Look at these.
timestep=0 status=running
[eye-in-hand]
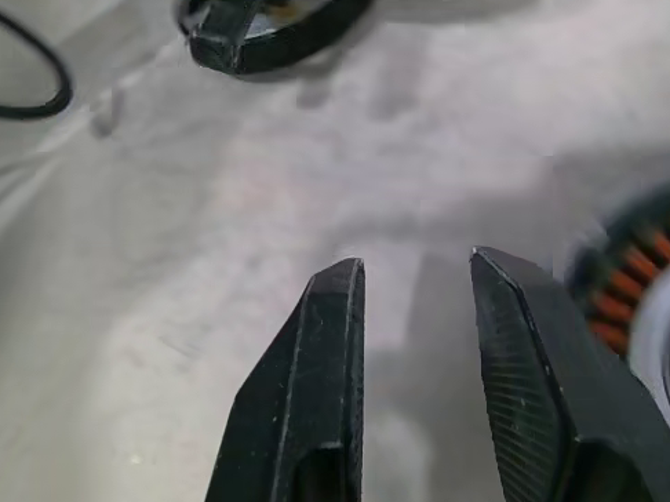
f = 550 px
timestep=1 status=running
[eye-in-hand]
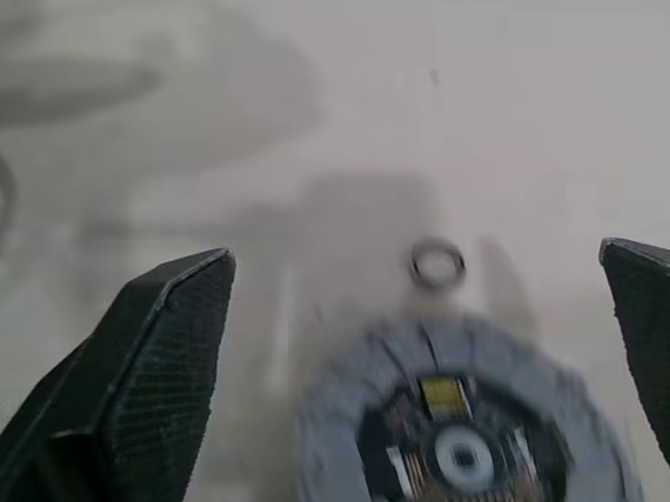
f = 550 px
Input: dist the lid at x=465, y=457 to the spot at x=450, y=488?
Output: about 0.9 centimetres
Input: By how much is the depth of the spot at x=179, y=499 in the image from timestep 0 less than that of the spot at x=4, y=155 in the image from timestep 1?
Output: 6.6 centimetres
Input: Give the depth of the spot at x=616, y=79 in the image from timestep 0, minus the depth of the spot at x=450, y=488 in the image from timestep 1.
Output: 2.5 centimetres
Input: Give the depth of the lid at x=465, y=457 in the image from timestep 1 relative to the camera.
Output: about 13.2 centimetres
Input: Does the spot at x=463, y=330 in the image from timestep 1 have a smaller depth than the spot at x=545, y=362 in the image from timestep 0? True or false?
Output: false
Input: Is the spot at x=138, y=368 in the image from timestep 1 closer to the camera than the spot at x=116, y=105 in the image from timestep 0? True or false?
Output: true
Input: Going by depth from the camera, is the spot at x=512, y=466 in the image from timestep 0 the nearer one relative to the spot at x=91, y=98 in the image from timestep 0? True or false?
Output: true
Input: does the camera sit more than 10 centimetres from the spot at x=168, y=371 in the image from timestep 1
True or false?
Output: false
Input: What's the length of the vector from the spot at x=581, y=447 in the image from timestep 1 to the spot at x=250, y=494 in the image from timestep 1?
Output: about 8.3 centimetres
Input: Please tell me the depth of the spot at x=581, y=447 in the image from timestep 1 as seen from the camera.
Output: about 13.4 centimetres
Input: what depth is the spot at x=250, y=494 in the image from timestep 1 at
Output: about 14.0 centimetres
